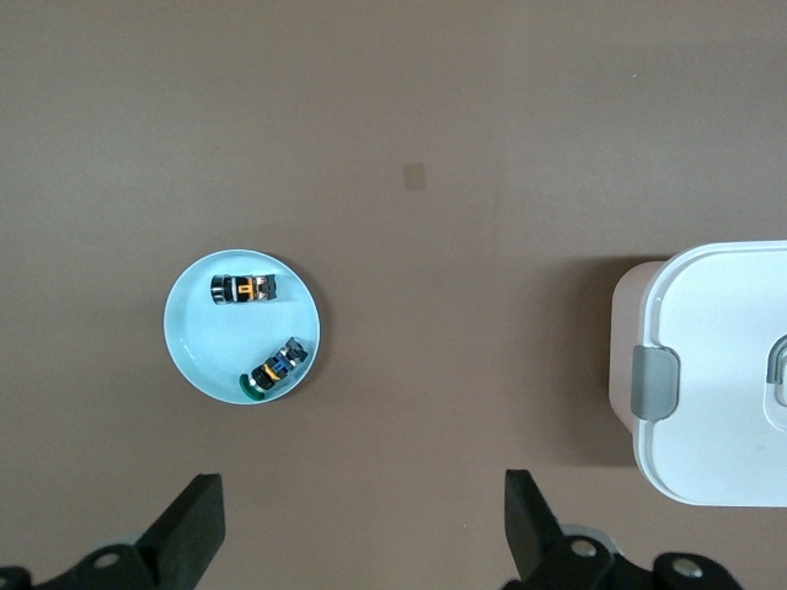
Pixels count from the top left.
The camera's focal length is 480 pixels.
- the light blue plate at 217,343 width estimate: 18.6 cm
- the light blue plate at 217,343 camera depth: 57.9 cm
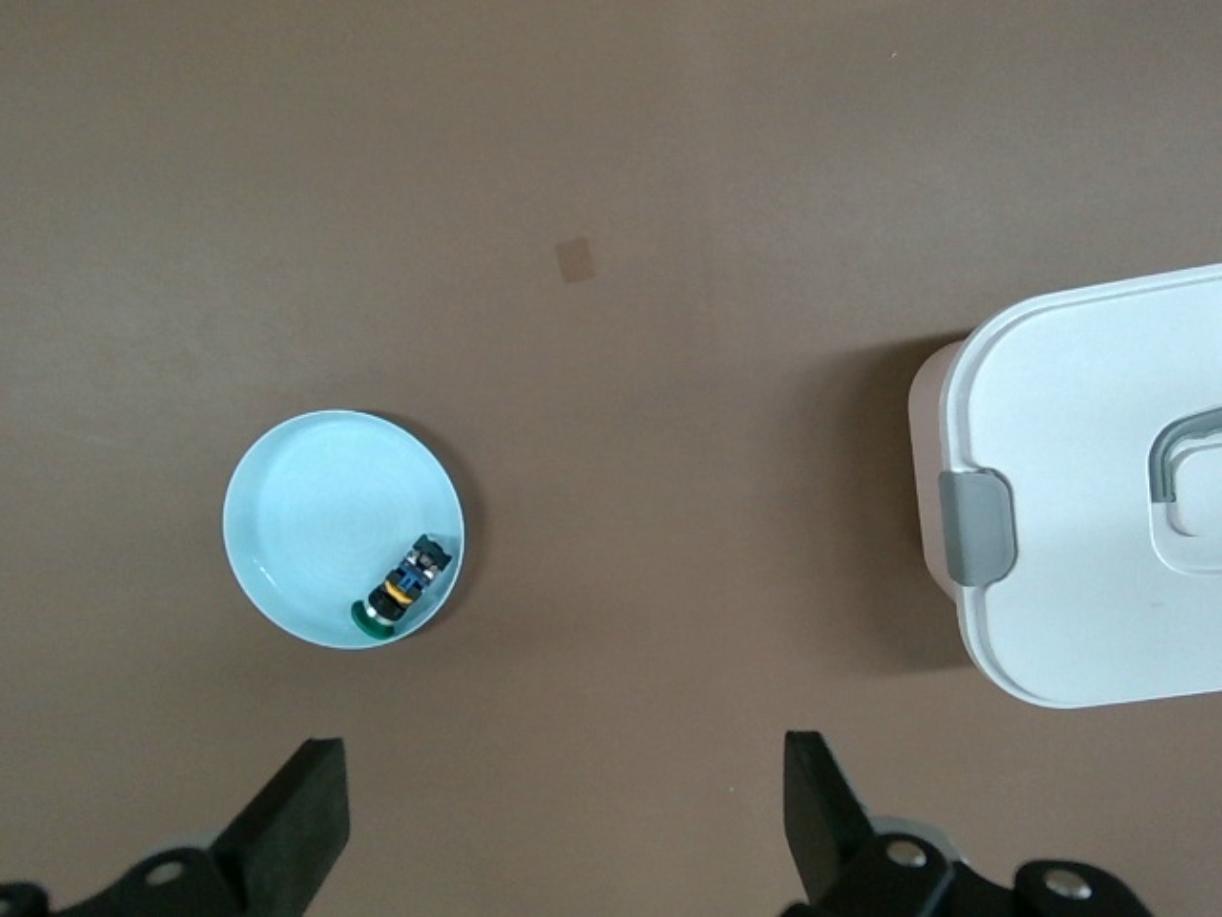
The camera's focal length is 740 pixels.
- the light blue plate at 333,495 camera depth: 57.1 cm
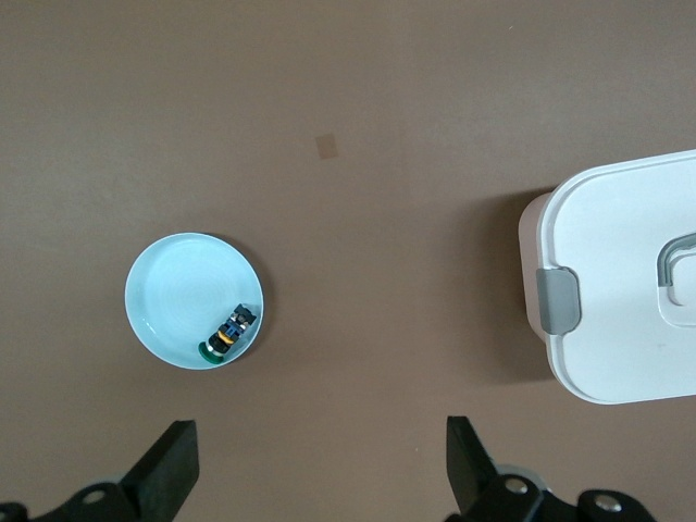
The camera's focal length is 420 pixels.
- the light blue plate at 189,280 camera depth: 56.6 cm
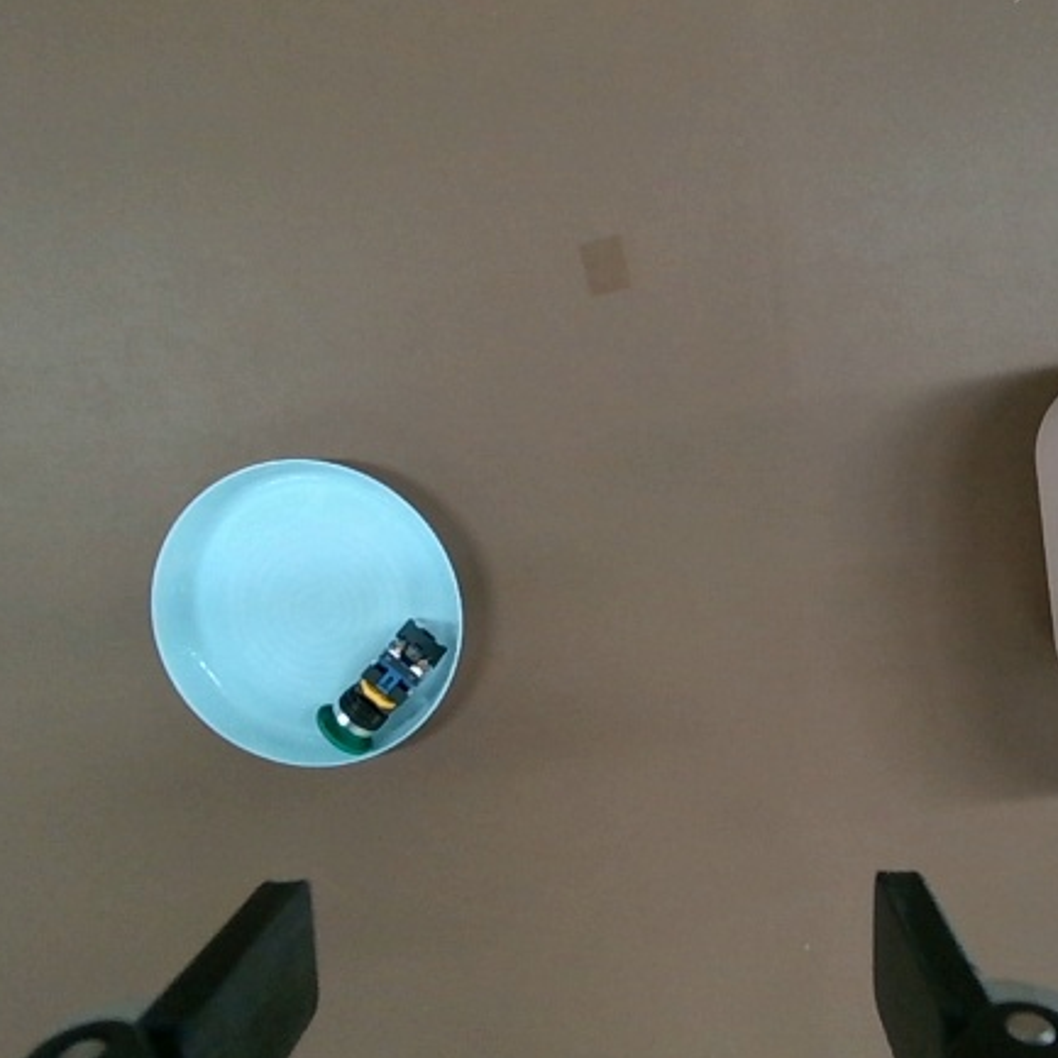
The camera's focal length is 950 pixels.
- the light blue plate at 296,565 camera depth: 56.6 cm
